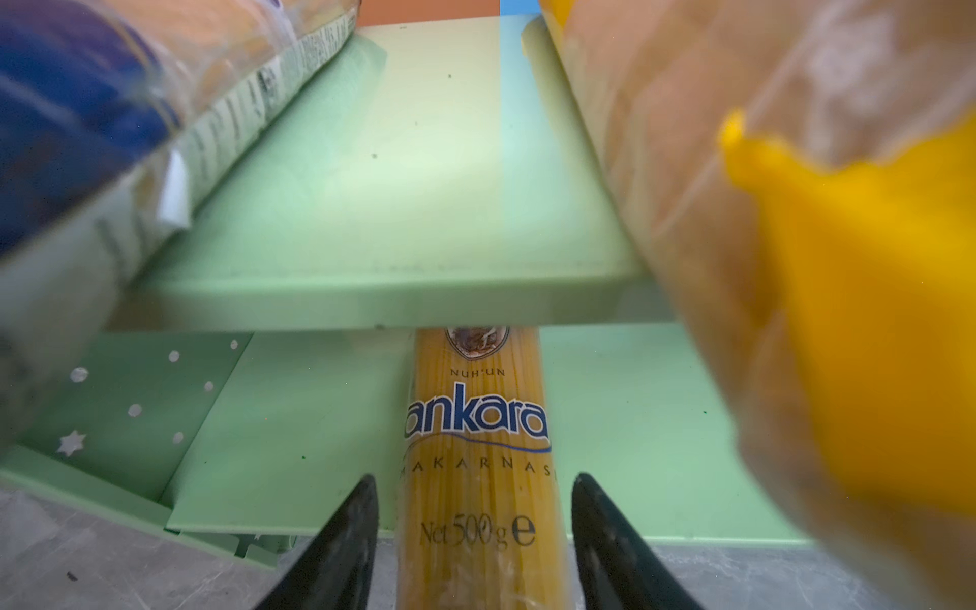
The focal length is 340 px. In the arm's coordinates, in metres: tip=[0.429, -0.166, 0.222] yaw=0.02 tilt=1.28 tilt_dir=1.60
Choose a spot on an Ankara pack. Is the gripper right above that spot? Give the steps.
Ankara pack: at (476, 422)
Spot straight below the gripper: (473, 496)
Error right in the picture ≈ 0.000 m
Error up in the picture ≈ 0.045 m
Picture right, in the arm's axes = (cos(yaw), sin(yaw)) = (cos(0.02), sin(0.02)) = (1.000, 0.020)
Picture up, in the arm's axes = (-sin(yaw), cos(yaw)) = (-0.020, 1.000)
Move = error right × picture right + error up × picture up = 0.000 × (1.000, 0.020) + 0.045 × (-0.020, 1.000) = (-0.001, 0.045) m
Target = tip + move = (0.429, -0.166) + (-0.001, 0.045) = (0.428, -0.121) m
Distance to move = √((-0.001)² + 0.045²) = 0.045 m
Lined up (within 0.02 m)? 0.045 ≥ 0.02, so no
